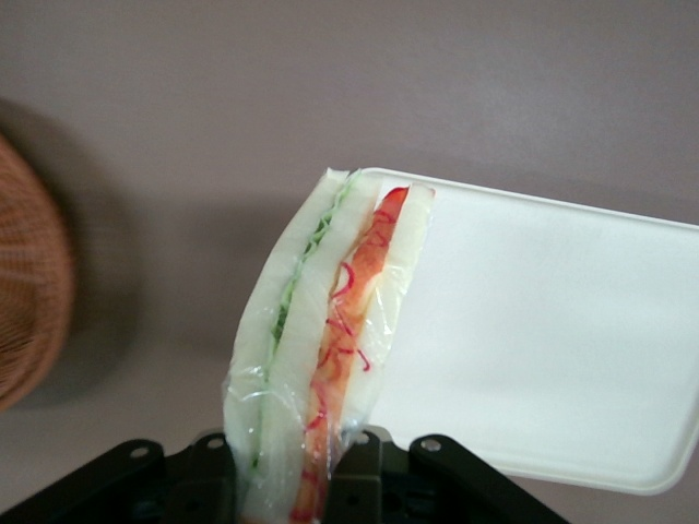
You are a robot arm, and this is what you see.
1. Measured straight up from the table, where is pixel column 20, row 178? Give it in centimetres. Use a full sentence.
Pixel column 20, row 178 is 5.6 centimetres above the table.
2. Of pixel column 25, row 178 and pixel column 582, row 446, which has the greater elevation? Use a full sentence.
Of pixel column 25, row 178 and pixel column 582, row 446, pixel column 25, row 178 is higher.
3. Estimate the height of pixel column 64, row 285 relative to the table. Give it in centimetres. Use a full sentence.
Relative to the table, the height of pixel column 64, row 285 is 5.3 centimetres.
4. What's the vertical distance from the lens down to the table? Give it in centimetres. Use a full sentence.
The camera is 37.2 centimetres above the table.
